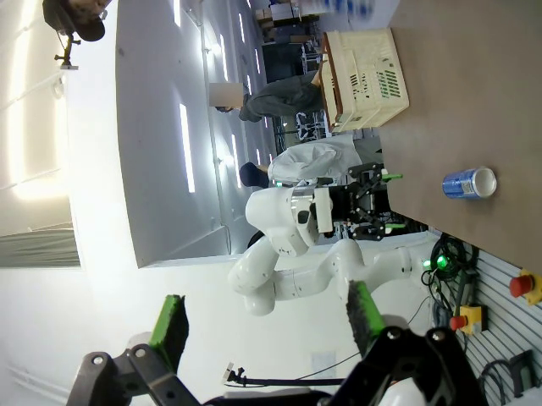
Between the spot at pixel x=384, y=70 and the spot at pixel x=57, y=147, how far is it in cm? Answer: 339 centimetres
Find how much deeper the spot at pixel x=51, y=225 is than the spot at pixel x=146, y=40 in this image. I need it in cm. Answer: 55 centimetres
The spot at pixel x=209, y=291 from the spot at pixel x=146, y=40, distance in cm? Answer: 228 centimetres
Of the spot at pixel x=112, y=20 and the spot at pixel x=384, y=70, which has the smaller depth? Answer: the spot at pixel x=384, y=70
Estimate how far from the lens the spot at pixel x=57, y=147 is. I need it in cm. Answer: 277 centimetres
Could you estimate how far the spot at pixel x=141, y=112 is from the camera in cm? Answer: 230 centimetres
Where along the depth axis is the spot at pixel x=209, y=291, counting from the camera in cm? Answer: 200 centimetres
